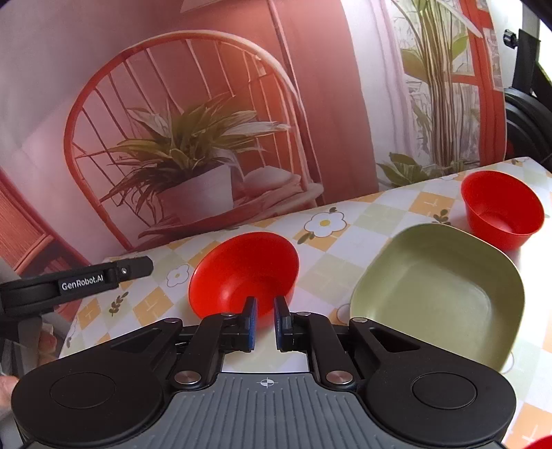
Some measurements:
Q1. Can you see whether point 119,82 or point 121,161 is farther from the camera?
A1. Probably point 121,161.

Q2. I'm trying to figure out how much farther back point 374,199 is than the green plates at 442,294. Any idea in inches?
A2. Depth difference is 6.0 inches.

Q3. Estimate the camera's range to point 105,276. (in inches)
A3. Depth: 6.3 inches.

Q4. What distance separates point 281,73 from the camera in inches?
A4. The camera is 12.9 inches from point 281,73.

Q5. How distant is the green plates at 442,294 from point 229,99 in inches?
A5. It's about 14.7 inches.

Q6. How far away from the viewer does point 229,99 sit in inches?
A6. Its depth is about 13.7 inches.

